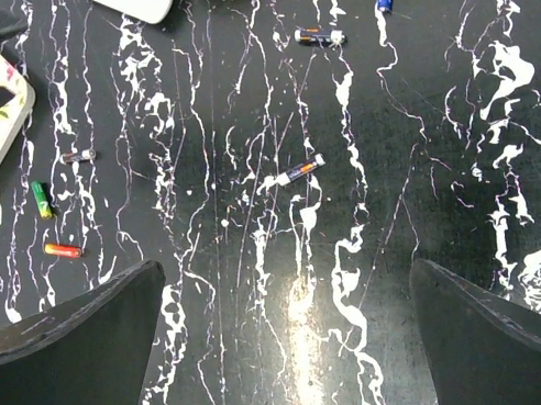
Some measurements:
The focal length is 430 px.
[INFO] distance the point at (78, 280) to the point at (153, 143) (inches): 6.6
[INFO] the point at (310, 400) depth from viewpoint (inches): 13.5
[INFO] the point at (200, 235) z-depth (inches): 15.8
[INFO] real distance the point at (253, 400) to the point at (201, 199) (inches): 7.2
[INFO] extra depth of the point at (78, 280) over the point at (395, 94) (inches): 4.7
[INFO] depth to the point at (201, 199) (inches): 15.9
